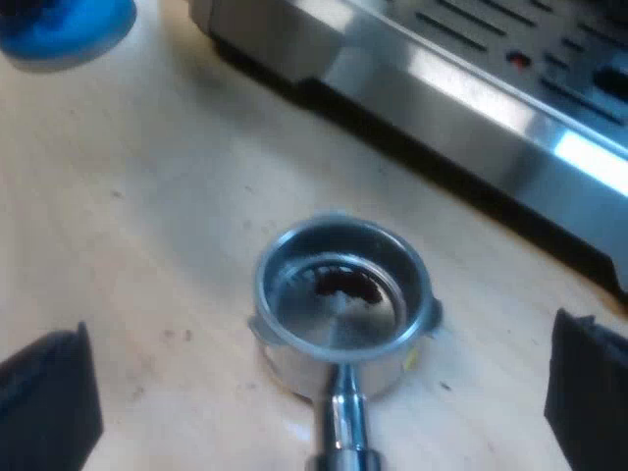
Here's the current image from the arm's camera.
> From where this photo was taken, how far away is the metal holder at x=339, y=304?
0.22 m
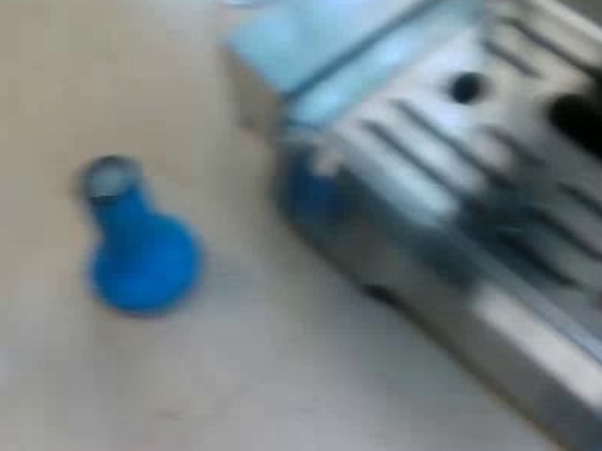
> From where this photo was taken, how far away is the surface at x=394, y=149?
0.38 m
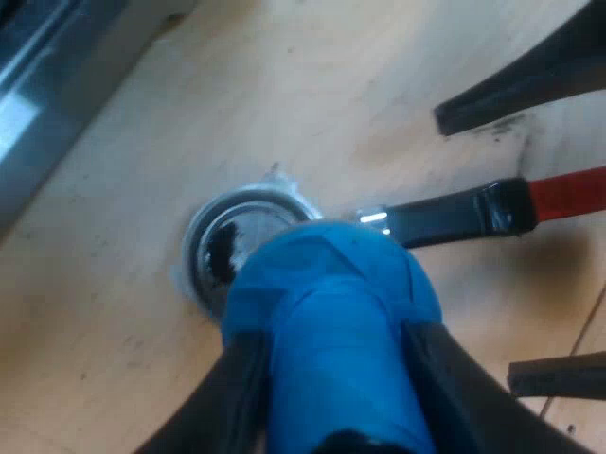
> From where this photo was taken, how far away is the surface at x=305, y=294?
0.11 m
